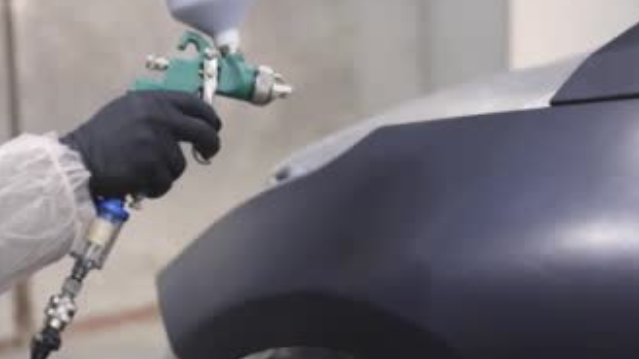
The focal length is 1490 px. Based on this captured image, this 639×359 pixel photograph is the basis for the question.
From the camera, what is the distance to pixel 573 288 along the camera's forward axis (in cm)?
145

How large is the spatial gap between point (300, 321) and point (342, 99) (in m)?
3.28

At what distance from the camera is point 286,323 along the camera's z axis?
167 cm

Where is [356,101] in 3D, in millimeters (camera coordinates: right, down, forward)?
(122, -257, 4950)

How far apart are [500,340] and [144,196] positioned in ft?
1.26

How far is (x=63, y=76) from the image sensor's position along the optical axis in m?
4.17

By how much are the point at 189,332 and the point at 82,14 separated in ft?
8.11

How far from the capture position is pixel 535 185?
150 cm

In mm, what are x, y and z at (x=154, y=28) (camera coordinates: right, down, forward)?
(-483, -444, 4346)

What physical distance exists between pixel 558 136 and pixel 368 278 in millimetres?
245

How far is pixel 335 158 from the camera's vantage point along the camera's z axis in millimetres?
1785

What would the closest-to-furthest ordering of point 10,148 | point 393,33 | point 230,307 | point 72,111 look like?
point 10,148
point 230,307
point 72,111
point 393,33

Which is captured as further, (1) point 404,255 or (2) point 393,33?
(2) point 393,33

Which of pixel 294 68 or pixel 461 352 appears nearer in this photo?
pixel 461 352

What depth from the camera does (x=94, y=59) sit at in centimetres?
423

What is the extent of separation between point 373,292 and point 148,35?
2.89 metres

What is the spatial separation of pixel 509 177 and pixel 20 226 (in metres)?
0.49

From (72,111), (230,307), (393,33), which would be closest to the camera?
(230,307)

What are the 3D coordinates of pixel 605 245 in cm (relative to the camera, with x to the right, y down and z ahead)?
(27, 6, 144)

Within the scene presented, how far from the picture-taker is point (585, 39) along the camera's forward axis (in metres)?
5.14

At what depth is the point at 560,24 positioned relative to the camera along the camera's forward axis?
16.6ft

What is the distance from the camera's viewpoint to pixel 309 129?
4815 mm

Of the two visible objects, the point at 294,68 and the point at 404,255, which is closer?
the point at 404,255
